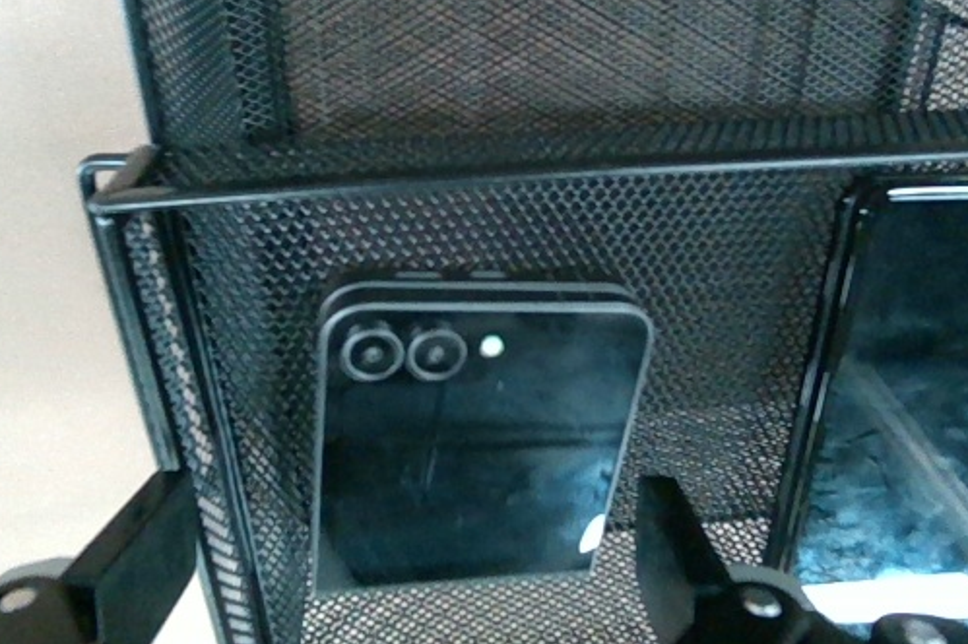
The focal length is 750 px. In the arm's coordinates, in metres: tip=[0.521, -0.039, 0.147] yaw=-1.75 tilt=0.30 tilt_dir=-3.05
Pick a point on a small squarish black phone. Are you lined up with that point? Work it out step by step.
Small squarish black phone: pixel (480, 433)
Going straight down, the gripper lands at: (421, 462)
Error right in the image: about 0.014 m
Error up in the image: about 0.007 m
Image right, in the arm's axes = (cos(yaw), sin(yaw)) = (cos(-1.75), sin(-1.75)) = (-0.178, -0.984)
Image up, in the arm's axes = (-sin(yaw), cos(yaw)) = (0.984, -0.178)
Move = error right * image right + error up * image up = 0.014 * (-0.178, -0.984) + 0.007 * (0.984, -0.178) = (0.004, -0.015) m
New position = tip + move = (0.521, -0.039) + (0.004, -0.015) = (0.525, -0.054) m
Distance to move = sqrt(0.004^2 + (-0.015)^2) = 0.016 m
Lined up (within 0.02 m)? 0.016 < 0.02, so yes
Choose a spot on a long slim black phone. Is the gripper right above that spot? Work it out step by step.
Long slim black phone: pixel (955, 392)
Going straight down, the gripper lands at: (421, 462)
Error right in the image: about 0.134 m
Error up in the image: about 0.005 m
Image right, in the arm's axes = (cos(yaw), sin(yaw)) = (cos(-1.75), sin(-1.75)) = (-0.178, -0.984)
Image up, in the arm's axes = (-sin(yaw), cos(yaw)) = (0.984, -0.178)
Move = error right * image right + error up * image up = 0.134 * (-0.178, -0.984) + 0.005 * (0.984, -0.178) = (-0.019, -0.133) m
New position = tip + move = (0.521, -0.039) + (-0.019, -0.133) = (0.502, -0.172) m
Distance to move = sqrt((-0.019)^2 + (-0.133)^2) = 0.134 m
Lined up (within 0.02 m)? 0.134 >= 0.02, so no
